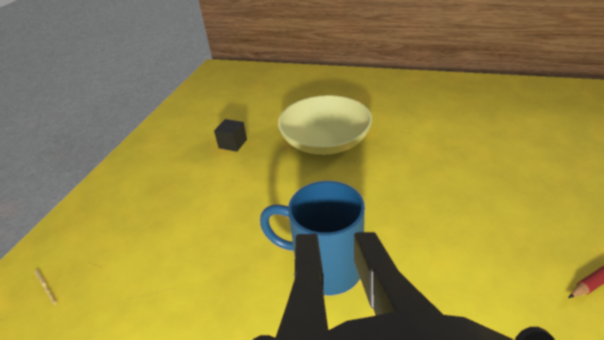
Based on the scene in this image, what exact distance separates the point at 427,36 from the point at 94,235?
2.102 feet

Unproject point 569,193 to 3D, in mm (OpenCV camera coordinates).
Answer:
(321, 28, 484)

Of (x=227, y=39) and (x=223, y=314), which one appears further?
(x=227, y=39)

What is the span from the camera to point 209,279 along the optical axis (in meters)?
0.43

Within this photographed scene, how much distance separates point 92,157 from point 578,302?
2.22 m

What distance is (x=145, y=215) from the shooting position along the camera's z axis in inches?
20.15

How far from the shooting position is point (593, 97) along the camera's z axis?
0.64 metres

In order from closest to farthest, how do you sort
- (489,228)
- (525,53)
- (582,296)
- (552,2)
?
(582,296) → (489,228) → (552,2) → (525,53)

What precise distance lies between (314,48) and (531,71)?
0.41m

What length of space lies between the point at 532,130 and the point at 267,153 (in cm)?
38.5

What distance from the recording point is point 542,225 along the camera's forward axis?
45.0 centimetres

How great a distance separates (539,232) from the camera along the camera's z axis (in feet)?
1.45

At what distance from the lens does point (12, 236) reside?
1.72 metres

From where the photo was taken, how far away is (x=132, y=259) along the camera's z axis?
0.46 m

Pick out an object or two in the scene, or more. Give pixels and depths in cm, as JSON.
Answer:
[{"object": "bowl", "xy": [325, 124], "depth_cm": 63.2}, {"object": "mug", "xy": [324, 216], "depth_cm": 42.8}, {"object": "cube", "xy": [230, 135], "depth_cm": 58.4}]

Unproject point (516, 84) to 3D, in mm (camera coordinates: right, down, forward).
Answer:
(365, -145, 687)

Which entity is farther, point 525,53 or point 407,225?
point 525,53

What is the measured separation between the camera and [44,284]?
0.44 m
